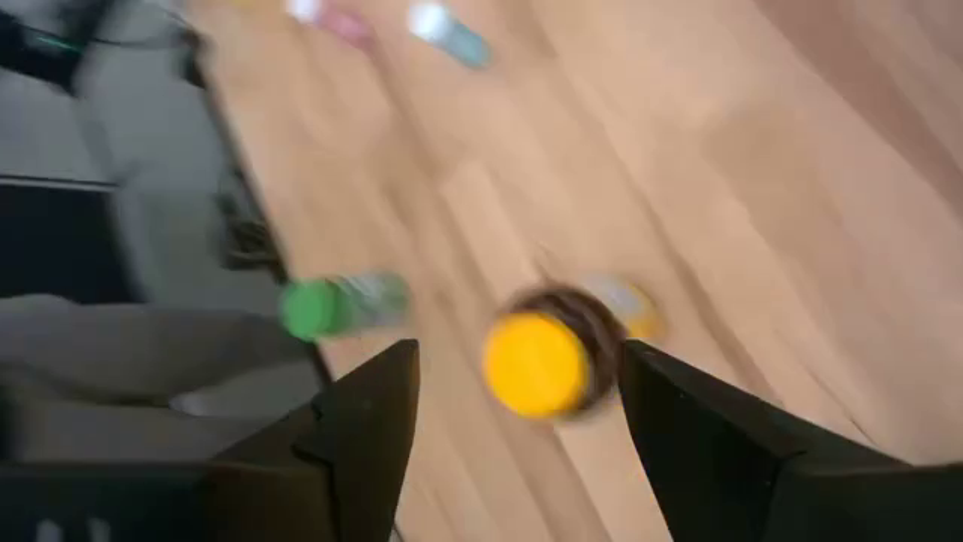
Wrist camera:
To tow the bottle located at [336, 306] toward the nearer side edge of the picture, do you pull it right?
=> No.
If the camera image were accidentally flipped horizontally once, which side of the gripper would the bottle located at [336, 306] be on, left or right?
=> Right.
